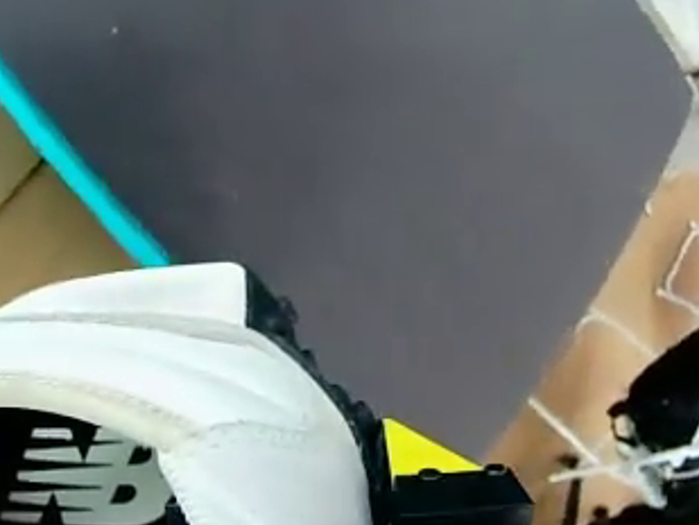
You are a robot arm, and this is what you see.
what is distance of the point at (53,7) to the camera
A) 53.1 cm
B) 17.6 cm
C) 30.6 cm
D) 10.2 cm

C) 30.6 cm

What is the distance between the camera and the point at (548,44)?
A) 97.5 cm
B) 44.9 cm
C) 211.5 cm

B) 44.9 cm

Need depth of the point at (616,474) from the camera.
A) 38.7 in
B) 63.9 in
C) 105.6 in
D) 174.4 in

A) 38.7 in

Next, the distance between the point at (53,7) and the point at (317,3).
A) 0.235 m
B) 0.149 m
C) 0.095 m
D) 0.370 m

A) 0.235 m

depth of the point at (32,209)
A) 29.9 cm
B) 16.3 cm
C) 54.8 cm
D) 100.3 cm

A) 29.9 cm

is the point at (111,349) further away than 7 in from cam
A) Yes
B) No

B) No

